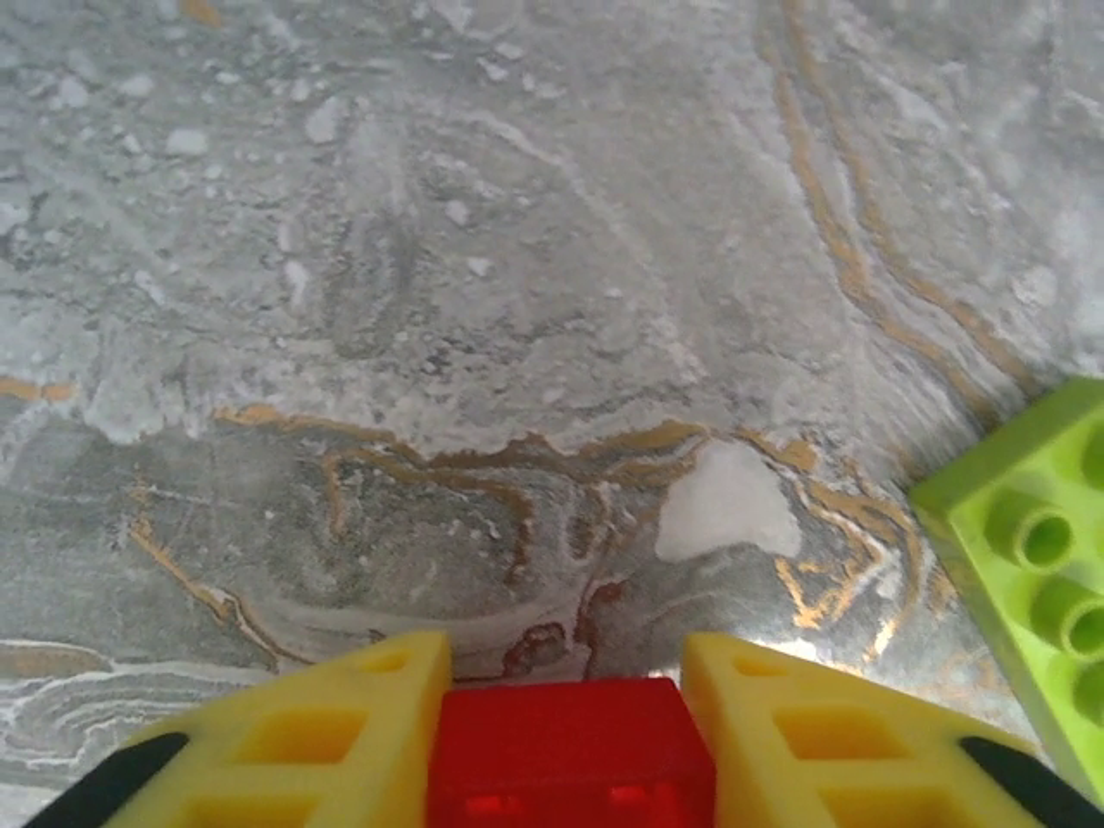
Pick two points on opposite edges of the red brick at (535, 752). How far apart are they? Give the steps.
Actual size ≈ 3.1 cm
Edge pixels: (435, 752), (708, 752)
Size in the image = 708 − 435 = 273 px
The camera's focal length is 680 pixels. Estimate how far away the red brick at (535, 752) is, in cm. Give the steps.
Distance = focal length × actual size ÷ size in the image = 680 × 3.1 ÷ 273 = 7.7 cm
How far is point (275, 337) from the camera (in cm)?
8.3
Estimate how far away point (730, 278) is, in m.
0.089
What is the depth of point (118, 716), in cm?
9.0
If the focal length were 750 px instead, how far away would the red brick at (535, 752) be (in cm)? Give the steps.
Distance = focal length × actual size ÷ size in the image = 750 × 3.1 ÷ 273 = 8.5 cm
